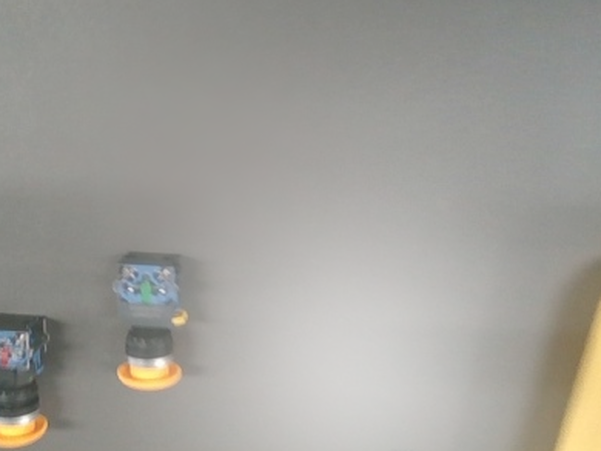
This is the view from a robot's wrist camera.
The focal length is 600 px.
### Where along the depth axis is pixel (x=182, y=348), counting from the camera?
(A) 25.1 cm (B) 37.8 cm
B

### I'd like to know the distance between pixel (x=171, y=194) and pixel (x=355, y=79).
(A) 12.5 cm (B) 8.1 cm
A

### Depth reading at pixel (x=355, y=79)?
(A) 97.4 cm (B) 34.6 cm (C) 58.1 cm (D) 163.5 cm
B

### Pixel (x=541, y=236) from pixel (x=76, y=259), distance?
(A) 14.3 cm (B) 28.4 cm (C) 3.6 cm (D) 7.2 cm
B

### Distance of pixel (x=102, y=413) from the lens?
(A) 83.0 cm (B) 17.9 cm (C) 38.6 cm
C

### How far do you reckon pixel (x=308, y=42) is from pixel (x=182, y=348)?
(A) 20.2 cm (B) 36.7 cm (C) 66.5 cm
A

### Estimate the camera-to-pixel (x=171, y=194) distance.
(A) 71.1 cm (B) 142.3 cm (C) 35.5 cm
C

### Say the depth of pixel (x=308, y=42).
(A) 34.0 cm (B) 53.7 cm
A

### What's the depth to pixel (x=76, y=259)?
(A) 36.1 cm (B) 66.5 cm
A

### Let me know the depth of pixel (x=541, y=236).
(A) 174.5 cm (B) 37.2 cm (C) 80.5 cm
B

